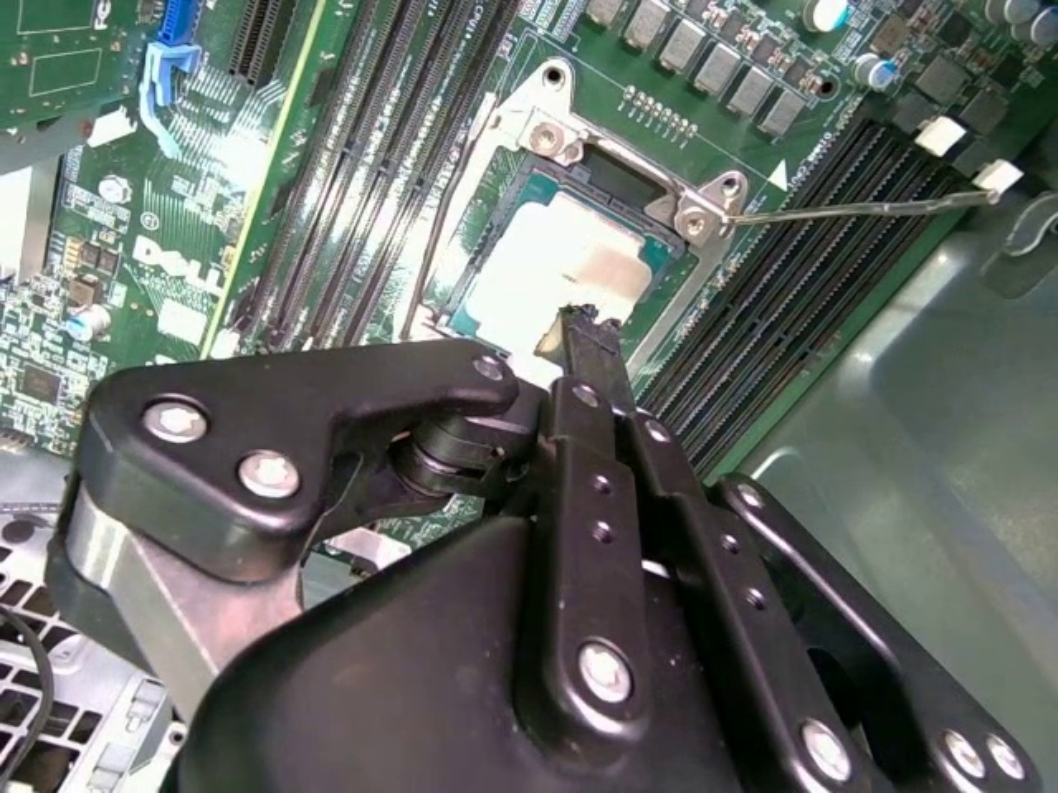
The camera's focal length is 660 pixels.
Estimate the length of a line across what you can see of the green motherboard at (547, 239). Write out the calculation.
Physical size ≈ 25.7 cm
Edges: (47, 239), (939, 239)
Size in the image = 939 − 47 = 892 px
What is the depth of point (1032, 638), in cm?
12.7
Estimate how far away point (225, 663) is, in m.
0.06
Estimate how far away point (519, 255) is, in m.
0.18
